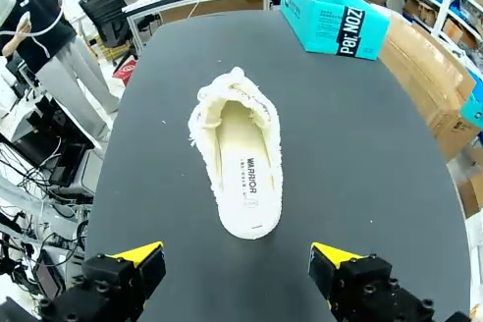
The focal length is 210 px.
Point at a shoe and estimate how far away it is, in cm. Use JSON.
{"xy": [241, 157], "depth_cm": 28.0}
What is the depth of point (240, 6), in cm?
109.5
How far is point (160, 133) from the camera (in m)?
0.340
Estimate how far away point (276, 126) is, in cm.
20.9
